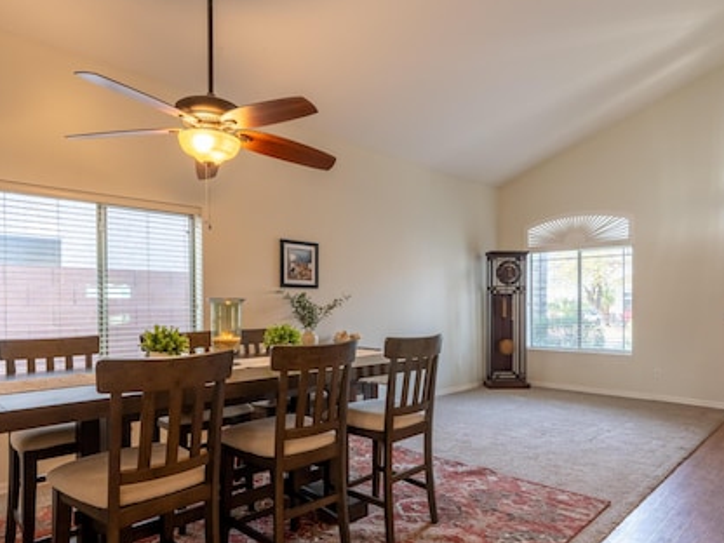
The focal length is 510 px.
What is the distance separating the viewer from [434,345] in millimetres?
2683

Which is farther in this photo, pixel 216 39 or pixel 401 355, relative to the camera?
pixel 216 39

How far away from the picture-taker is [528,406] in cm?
572

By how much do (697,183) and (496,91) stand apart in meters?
2.75

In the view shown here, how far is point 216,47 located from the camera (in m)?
3.78

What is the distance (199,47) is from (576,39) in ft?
10.3

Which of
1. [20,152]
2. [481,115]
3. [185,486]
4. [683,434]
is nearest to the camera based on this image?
[185,486]

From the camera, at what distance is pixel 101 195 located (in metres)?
3.76

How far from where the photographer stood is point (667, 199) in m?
6.06

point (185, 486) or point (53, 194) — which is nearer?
point (185, 486)

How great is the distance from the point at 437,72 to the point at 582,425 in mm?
3582

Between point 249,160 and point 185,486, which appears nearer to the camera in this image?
point 185,486

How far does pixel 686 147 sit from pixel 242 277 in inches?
207

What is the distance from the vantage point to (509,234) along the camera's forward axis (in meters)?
7.46

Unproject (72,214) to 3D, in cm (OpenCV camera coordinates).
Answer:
(-204, -39, 369)

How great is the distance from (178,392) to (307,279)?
10.7ft

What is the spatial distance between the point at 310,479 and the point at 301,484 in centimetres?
10

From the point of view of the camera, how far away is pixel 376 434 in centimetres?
263

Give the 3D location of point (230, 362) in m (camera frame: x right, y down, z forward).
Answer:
(-0.47, 0.33, 1.83)

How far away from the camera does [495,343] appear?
7.04 metres

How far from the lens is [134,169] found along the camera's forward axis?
3.92m

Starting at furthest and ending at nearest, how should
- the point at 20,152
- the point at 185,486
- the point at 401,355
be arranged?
the point at 20,152 → the point at 401,355 → the point at 185,486

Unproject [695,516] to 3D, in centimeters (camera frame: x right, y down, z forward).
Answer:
(193, 141, 281)
